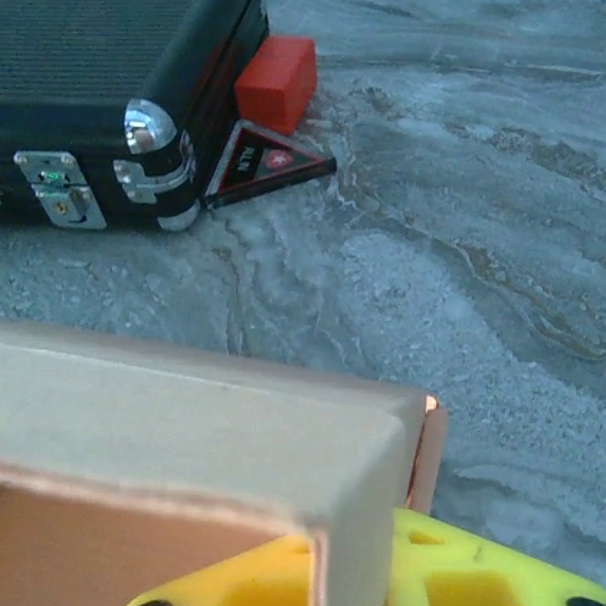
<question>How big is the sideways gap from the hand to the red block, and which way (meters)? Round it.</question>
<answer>Left 0.05 meters.</answer>
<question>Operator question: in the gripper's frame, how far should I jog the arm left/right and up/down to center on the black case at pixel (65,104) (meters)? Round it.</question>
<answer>Left 0.12 meters and up 0.06 meters.</answer>
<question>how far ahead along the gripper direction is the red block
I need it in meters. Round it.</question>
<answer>0.26 meters.</answer>
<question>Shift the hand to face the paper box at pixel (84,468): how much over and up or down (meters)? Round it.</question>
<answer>Left 0.03 meters and up 0.03 meters.</answer>
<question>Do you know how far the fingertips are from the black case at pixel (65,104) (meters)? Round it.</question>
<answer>0.22 meters.</answer>
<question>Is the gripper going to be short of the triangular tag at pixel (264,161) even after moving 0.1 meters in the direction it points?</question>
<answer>Yes.</answer>
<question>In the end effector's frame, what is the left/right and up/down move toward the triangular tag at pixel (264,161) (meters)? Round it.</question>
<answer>Left 0.05 meters and up 0.03 meters.</answer>
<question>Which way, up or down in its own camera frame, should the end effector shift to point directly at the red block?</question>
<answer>Up.</answer>
